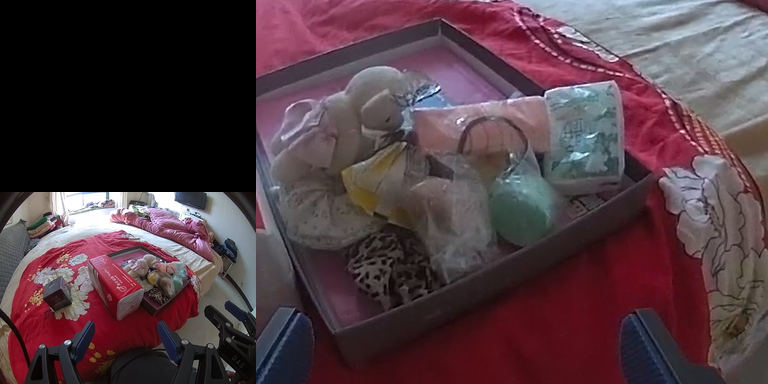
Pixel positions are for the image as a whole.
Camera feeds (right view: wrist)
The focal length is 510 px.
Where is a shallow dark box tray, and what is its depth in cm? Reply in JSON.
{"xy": [484, 286], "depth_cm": 28.2}
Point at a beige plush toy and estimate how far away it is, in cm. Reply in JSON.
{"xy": [350, 129], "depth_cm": 30.9}
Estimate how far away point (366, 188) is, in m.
0.294
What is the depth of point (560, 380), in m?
0.276
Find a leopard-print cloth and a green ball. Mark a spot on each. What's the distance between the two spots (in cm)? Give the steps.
Leopard-print cloth: at (391, 264), depth ≈ 27.7 cm
Green ball: at (523, 207), depth ≈ 28.9 cm
Gap in the image plane ≈ 8.0 cm
Depth gap = 28.9 − 27.7 = 1.2 cm
Distance = √(gap in the image plane² + depth gap²) = √(8.0² + 1.2²) = 8.1 cm
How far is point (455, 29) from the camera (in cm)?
49.6
